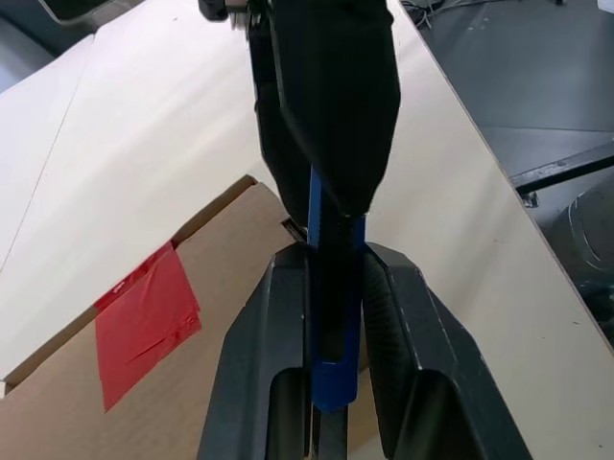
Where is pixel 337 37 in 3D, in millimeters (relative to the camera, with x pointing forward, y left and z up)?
(81, -7, 42)

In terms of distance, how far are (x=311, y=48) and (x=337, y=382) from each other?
0.258 ft

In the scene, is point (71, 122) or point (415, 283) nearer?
point (415, 283)

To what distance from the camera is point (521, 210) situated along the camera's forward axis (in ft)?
0.57

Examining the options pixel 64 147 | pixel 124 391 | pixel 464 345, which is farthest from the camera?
pixel 64 147

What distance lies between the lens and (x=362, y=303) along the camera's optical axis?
0.302ft

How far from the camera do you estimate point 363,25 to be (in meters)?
0.08

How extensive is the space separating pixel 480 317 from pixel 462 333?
0.343ft

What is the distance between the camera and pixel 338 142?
0.08 m

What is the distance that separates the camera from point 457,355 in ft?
0.20

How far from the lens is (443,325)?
0.07 metres

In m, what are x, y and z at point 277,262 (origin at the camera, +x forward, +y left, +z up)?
(0.082, 0.006, -0.007)

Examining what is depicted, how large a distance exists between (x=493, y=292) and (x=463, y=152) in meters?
0.09

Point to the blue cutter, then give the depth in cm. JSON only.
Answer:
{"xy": [332, 287], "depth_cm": 9.0}

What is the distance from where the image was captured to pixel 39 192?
0.45 m

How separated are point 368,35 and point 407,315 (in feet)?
0.20

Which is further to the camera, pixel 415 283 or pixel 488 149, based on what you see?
pixel 488 149

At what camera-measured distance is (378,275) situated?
7.9cm
